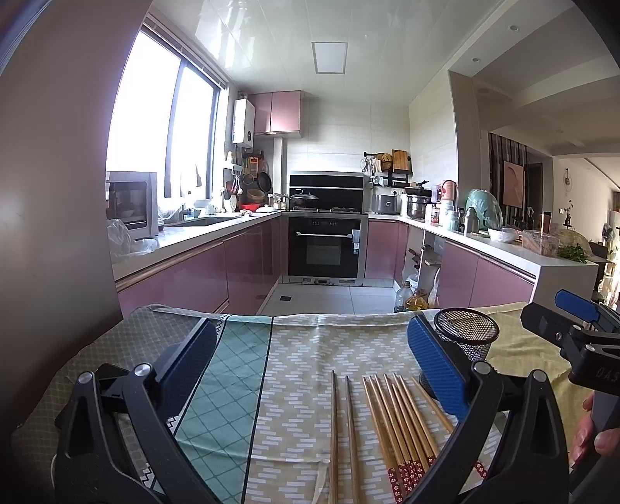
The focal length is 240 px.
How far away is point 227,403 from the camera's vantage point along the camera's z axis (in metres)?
0.222

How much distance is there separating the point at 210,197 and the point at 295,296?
1.327 m

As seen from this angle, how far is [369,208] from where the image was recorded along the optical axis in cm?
281.7

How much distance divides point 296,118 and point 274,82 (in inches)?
20.16

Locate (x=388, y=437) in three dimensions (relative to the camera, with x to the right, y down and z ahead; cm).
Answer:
(7.8, 18.9, 17.8)

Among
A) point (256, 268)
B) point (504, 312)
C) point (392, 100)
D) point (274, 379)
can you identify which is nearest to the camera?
point (274, 379)

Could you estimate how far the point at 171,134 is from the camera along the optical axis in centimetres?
143.4

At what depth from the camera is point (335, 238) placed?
2.465 metres

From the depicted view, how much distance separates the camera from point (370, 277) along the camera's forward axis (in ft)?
8.324

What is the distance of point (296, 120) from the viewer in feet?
8.109

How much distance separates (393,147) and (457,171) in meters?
1.314

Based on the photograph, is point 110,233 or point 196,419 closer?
point 196,419

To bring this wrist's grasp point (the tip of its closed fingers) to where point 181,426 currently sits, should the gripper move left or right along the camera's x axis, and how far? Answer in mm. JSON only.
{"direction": "left", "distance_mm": 137}

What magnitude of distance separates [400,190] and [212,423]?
300.7 cm

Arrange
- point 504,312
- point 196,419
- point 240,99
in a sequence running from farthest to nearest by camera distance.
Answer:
1. point 240,99
2. point 504,312
3. point 196,419

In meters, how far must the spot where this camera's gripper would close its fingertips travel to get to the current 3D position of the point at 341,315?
0.305

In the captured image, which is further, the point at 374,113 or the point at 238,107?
the point at 374,113

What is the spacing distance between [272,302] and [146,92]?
6.619ft

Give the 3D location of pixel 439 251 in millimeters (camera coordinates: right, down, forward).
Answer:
(897, -2, 1504)

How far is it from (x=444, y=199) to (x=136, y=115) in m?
2.318

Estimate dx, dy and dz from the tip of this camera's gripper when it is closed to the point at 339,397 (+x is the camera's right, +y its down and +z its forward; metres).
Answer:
(0.034, 0.139, 0.115)

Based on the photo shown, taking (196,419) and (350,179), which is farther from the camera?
(350,179)

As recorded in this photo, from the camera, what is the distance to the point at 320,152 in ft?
9.145

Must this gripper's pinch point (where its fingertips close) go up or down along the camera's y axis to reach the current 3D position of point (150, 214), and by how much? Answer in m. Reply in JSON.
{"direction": "up", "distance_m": 0.167}

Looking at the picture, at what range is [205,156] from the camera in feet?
6.885

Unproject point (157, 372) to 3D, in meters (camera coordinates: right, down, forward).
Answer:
(-0.054, 0.042, 0.063)

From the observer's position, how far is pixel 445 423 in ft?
0.593
